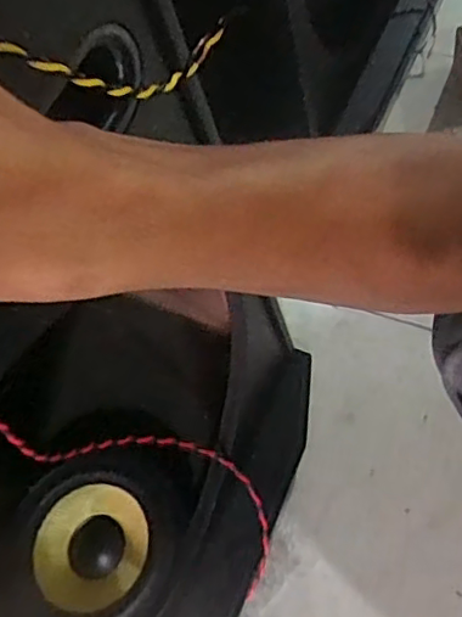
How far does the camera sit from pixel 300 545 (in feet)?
2.279

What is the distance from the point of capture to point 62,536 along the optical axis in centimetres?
65.2

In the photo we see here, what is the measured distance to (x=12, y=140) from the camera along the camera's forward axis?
6.25 inches

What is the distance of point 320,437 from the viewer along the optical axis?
71.9 centimetres

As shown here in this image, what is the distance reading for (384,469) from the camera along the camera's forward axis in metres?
0.699

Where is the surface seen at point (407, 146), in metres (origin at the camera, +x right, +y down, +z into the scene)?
(0.069, -0.063, 0.253)

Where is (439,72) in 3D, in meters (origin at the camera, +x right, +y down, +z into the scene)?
(0.290, -0.329, 0.897)

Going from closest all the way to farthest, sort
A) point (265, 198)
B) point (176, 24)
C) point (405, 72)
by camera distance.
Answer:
point (265, 198)
point (176, 24)
point (405, 72)

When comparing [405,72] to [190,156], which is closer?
[190,156]

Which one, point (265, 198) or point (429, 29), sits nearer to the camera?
point (265, 198)

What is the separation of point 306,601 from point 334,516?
0.082 metres

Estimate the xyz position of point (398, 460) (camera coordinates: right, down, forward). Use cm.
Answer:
(17.5, 15.7, 70.4)

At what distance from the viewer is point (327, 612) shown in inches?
26.26

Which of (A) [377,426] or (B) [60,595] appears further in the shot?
(A) [377,426]

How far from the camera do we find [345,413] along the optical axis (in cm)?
72.8

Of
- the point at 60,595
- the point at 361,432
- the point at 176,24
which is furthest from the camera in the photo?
the point at 361,432

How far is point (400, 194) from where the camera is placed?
23.6 centimetres

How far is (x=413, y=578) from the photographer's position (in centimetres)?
65.7

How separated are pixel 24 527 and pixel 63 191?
21.63 inches

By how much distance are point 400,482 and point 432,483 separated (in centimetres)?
3.2

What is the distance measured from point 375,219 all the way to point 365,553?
1.732 feet

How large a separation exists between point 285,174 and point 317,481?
21.36 inches
